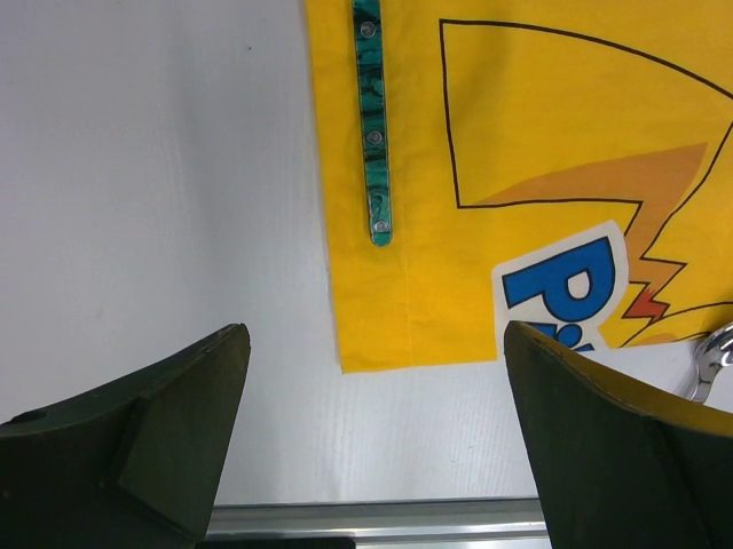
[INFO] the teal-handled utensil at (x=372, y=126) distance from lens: 21.3 cm.
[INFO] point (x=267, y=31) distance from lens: 20.1 cm.
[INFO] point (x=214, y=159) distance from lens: 22.3 cm.
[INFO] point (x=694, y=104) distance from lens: 22.5 cm.
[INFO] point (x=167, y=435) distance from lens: 9.3 cm.
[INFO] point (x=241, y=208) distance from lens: 23.5 cm.
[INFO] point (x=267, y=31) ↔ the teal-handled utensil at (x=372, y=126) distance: 6.3 cm.
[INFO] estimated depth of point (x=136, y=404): 8.2 cm.
